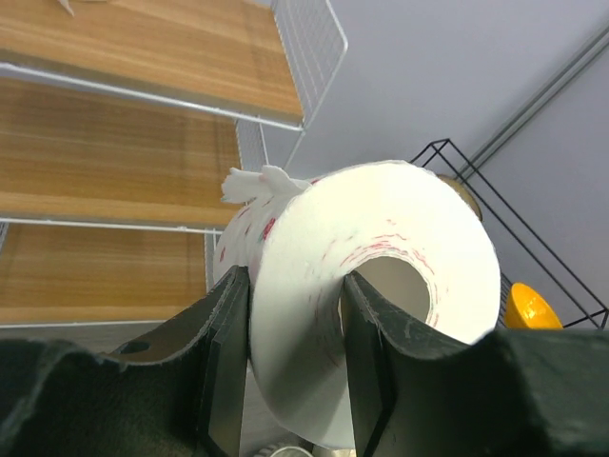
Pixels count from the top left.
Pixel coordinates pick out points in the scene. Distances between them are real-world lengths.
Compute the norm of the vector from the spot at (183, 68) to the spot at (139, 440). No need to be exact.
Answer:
About 28 cm, straight-line.
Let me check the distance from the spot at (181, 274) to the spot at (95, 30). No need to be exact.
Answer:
About 42 cm.
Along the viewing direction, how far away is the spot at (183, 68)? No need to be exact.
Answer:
Maybe 28 cm.
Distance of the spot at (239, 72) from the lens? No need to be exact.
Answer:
Depth: 30 cm.
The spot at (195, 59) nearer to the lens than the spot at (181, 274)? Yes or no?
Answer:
yes
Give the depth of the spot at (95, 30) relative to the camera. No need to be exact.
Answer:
It's about 26 cm away.
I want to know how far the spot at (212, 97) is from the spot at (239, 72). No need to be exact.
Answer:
It comes to 4 cm.
